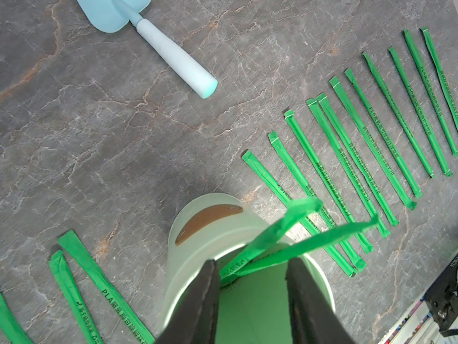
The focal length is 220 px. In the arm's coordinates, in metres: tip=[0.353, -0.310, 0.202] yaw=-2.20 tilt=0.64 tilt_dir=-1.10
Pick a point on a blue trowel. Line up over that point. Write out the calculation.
Blue trowel: pixel (121, 0)
Where the gripper would land: (229, 244)
Error right in the picture ~ -0.090 m
Error up in the picture ~ 0.210 m
Picture right, in the arm's axes = (cos(yaw), sin(yaw)) = (cos(-2.20), sin(-2.20)) = (-0.589, -0.808)
Picture up, in the arm's axes = (-sin(yaw), cos(yaw)) = (0.808, -0.589)
Move = error right * picture right + error up * picture up = -0.090 * (-0.589, -0.808) + 0.210 * (0.808, -0.589) = (0.223, -0.051) m
New position = tip + move = (0.353, -0.310) + (0.223, -0.051) = (0.576, -0.361) m
Length of the move = sqrt(0.223**2 + (-0.051)**2) = 0.229 m
Lined up before moving (within 0.02 m)? 0.229 >= 0.02, so no
